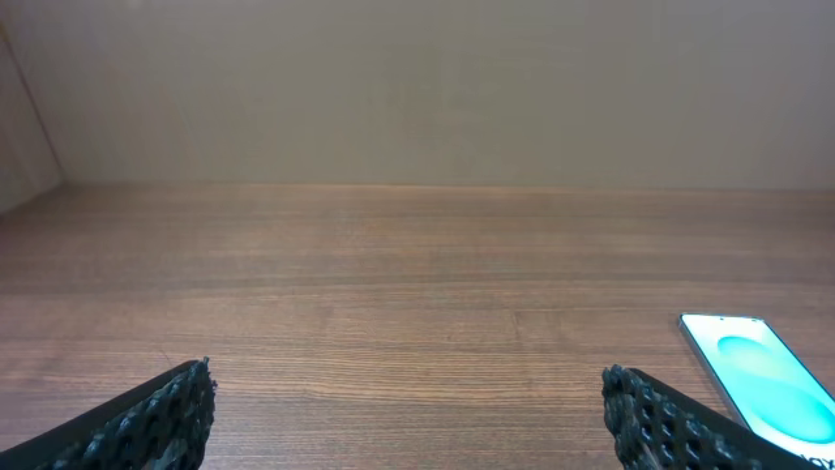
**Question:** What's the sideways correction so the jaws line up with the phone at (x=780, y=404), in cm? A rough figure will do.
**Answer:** 25 cm right.

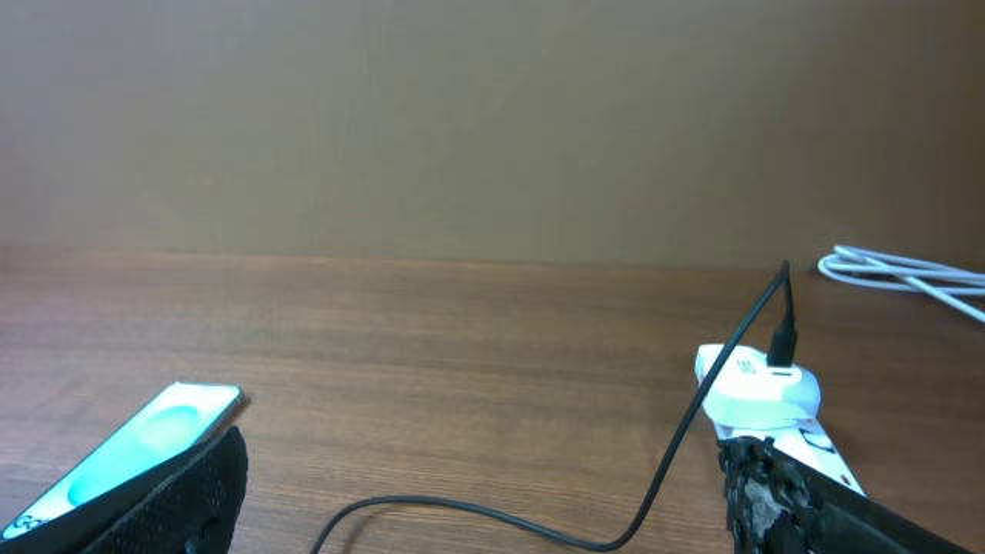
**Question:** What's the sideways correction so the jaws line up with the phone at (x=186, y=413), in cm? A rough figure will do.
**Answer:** 23 cm left.

